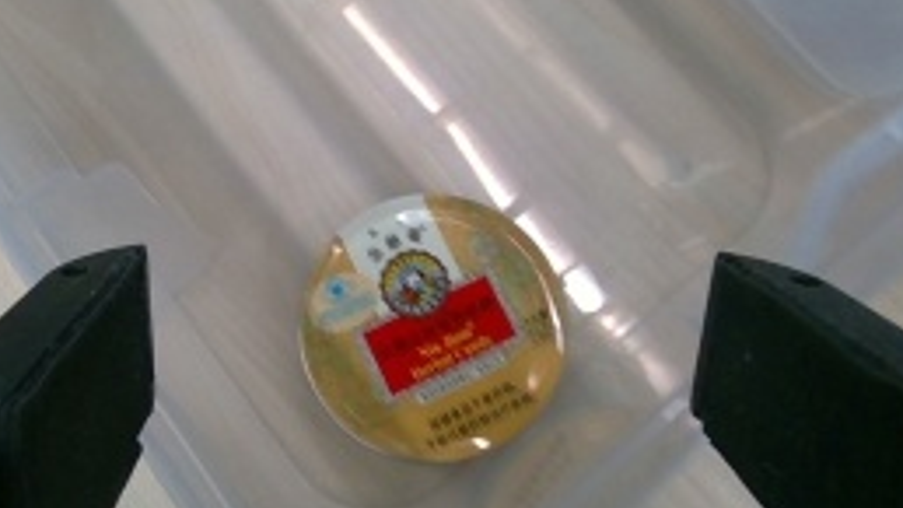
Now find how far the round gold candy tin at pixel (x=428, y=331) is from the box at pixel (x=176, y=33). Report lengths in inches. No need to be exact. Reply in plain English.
Straight-line distance, the box at pixel (x=176, y=33) to the round gold candy tin at pixel (x=428, y=331): 5 in.
